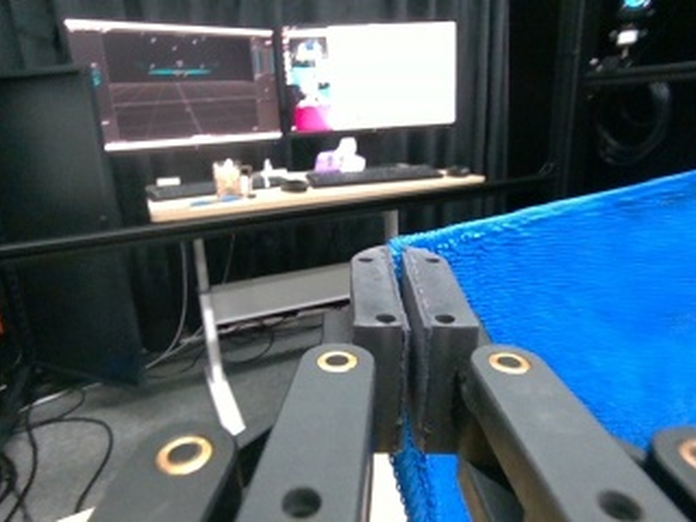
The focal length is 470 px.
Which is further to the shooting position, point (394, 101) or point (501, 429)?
point (394, 101)

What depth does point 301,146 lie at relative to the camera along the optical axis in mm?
1994

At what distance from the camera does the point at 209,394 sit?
66.94 inches

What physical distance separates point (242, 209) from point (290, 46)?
711 millimetres

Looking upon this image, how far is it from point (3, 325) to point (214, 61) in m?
1.177

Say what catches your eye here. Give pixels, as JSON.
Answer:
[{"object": "blue cloth", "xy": [649, 316]}]

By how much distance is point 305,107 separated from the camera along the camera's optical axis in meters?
1.625

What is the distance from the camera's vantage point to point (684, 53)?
1.172m

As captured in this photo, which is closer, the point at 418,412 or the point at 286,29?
the point at 418,412

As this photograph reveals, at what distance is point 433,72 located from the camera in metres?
1.675

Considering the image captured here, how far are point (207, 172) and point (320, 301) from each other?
656 mm

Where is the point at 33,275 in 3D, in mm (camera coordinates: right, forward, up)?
(-1069, 1595, -48)

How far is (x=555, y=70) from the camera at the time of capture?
4.412 feet

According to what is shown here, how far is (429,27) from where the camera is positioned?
5.330 feet

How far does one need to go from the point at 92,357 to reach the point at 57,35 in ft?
3.640

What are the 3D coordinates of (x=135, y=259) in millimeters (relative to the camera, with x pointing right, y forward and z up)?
(-829, 1841, 4)

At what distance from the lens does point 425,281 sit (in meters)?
0.094

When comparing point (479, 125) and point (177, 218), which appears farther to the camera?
point (479, 125)
